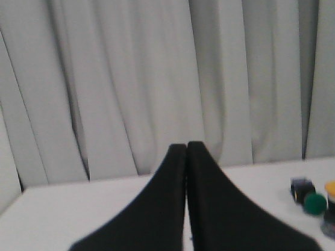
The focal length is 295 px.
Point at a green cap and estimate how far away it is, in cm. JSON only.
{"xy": [314, 204], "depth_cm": 49.2}
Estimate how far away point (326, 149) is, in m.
0.700
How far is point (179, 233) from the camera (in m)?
0.066
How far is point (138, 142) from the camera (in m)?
0.676
